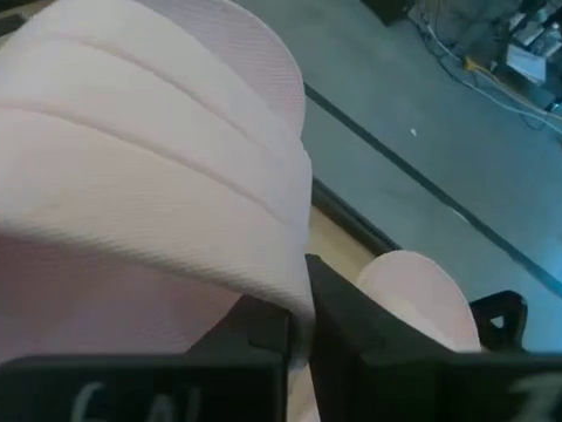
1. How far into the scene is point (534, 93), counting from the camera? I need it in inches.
about 103.9 inches
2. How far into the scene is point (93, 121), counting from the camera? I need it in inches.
about 3.0 inches
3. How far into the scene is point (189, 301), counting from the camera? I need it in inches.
about 5.4 inches
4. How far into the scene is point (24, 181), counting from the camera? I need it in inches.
about 2.5 inches
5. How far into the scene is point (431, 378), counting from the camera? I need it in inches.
about 1.7 inches
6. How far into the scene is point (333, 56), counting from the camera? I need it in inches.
about 83.6 inches
